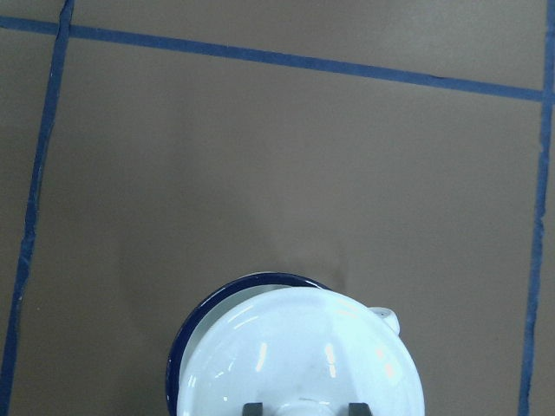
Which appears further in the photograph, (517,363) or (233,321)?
(517,363)

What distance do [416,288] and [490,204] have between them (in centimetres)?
9.3

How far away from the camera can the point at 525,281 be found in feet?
1.074

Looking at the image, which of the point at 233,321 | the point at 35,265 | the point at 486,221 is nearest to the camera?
the point at 233,321

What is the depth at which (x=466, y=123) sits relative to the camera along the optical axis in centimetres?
33.2

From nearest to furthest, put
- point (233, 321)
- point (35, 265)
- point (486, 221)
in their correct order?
point (233, 321) → point (35, 265) → point (486, 221)

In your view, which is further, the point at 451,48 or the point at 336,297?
the point at 451,48

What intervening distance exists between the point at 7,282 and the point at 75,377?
8.7cm

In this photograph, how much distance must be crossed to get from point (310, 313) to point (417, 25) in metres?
0.272

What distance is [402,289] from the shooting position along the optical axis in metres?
0.320

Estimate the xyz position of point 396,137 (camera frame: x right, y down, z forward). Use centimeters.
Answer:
(9.7, -5.9, 32.8)

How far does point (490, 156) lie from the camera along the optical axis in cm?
33.2

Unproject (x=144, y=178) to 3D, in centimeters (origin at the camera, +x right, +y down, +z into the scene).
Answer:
(-10.3, -2.5, 31.3)

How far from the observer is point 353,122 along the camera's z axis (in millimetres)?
326

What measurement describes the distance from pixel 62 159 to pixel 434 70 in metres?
0.306

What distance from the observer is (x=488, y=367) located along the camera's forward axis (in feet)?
1.052

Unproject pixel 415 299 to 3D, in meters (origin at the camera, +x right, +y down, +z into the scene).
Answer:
(0.110, 0.072, 0.321)

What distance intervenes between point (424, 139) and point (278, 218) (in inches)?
5.35

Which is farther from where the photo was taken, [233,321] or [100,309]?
[100,309]

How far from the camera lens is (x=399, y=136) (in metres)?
0.328

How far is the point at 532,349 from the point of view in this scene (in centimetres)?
32.4

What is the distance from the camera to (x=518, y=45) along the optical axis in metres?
0.339

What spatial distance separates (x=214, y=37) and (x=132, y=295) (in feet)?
0.699
